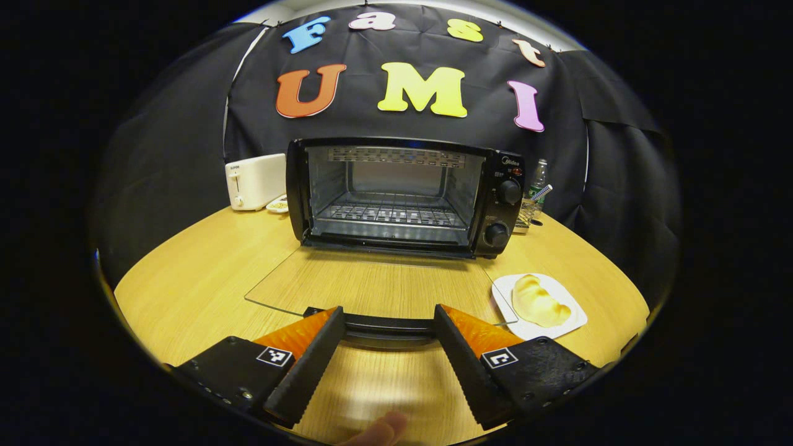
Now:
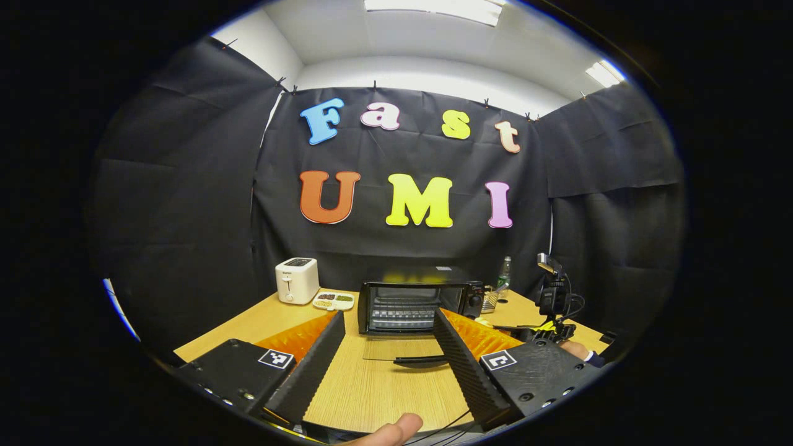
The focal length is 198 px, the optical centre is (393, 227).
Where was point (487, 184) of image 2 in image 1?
[510, 82]
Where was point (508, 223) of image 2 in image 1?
[539, 127]
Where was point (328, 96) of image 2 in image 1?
[314, 18]
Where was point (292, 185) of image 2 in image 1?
[269, 90]
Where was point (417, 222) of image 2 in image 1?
[420, 107]
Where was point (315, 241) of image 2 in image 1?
[292, 142]
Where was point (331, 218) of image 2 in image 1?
[310, 109]
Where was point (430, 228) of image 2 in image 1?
[438, 116]
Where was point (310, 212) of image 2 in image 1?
[286, 108]
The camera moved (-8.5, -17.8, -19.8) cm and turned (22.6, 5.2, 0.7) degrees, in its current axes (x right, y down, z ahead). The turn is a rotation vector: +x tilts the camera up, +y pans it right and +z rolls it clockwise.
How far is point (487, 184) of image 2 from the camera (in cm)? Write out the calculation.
In image 1: (510, 82)
Lens distortion: too large to triangulate
Depth ≈ 95.1 cm
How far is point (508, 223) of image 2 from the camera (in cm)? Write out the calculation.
In image 1: (539, 127)
Lens distortion: too large to triangulate
Depth ≈ 92.5 cm
